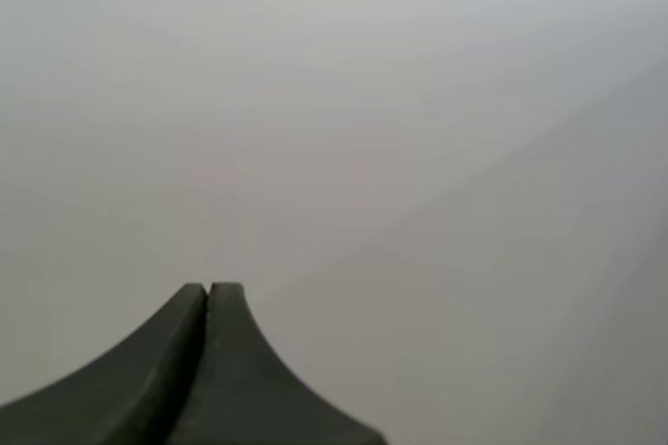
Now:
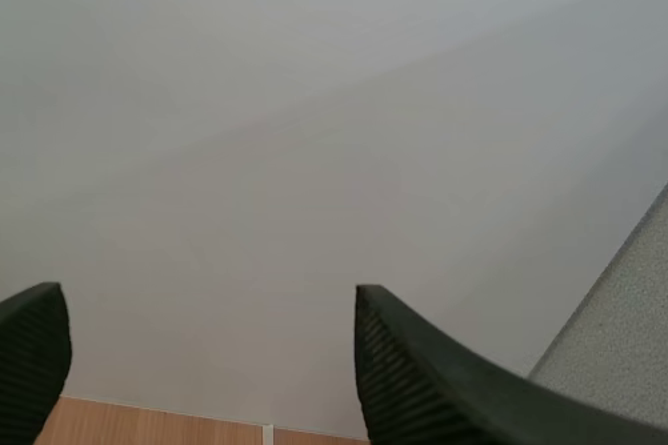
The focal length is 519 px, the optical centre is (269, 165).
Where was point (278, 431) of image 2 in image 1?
out of view
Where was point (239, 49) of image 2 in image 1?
[260, 232]
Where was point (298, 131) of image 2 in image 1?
[327, 296]
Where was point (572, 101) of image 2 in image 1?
[578, 222]
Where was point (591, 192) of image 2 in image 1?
[631, 305]
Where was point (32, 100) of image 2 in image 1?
[82, 309]
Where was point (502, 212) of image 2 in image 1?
[548, 342]
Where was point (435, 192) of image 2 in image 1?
[474, 333]
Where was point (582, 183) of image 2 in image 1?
[618, 298]
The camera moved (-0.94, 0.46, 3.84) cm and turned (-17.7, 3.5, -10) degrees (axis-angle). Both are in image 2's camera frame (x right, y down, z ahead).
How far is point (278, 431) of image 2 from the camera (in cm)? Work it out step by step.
Same point in image 1: out of view, so can't triangulate
Estimated depth ≈ 57.8 cm
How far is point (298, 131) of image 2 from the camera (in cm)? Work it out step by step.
Same point in image 1: (327, 296)
Lens distortion: small
Corrected for the turn = (327, 296) rotated by (17.7, -3.5, 10) degrees = (285, 139)
Shift in x = 285 − 298 = -13 px
Pixels from centre = 285 − 269 = 16 px
Depth = (focal length × move right − pixels from centre × move ahead) / shift = (519 × (-0.94) − 16 × 3.84) / (-13) = (-487.86 − 61.44) / (-13) = -549.3 / (-13) = 42.3 cm
